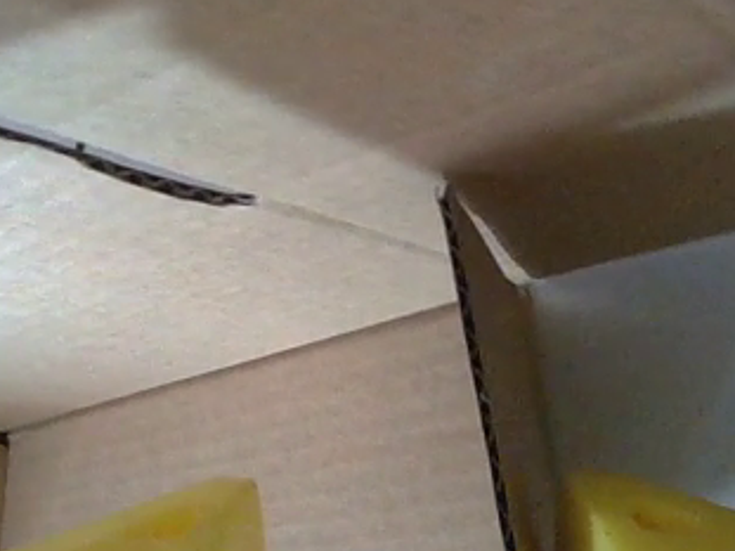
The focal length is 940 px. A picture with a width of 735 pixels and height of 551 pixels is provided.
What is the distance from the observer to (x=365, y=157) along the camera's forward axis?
8.8cm

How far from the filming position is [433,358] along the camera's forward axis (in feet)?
0.484

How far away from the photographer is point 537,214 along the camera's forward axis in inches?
4.20

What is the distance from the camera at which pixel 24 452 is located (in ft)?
0.724

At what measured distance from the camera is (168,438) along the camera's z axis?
186 mm

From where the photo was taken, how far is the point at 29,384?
177 millimetres

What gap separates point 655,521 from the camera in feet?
0.265

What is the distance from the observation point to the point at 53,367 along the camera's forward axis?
0.537 feet

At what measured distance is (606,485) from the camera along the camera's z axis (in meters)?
0.086

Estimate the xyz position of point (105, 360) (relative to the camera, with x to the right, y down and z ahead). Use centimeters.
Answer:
(-4.5, 1.4, 16.3)
